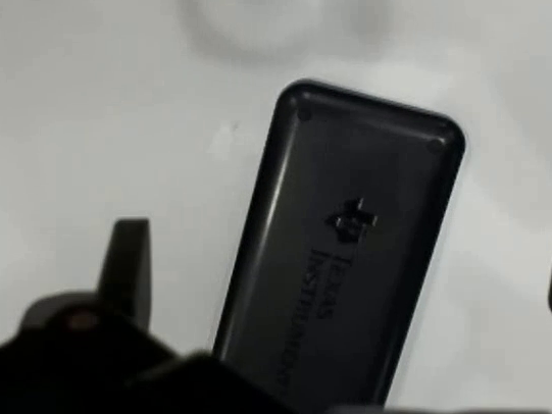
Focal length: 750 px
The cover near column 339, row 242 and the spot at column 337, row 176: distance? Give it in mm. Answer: Approx. 31 mm
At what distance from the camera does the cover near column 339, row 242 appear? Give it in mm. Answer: Approx. 347 mm
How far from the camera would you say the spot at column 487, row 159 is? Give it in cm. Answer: Approx. 34.1 cm
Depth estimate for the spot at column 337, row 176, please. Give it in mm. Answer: Approx. 339 mm
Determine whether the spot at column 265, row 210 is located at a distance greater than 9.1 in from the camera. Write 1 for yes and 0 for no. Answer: 1
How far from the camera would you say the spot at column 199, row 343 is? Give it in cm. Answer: Approx. 37.8 cm
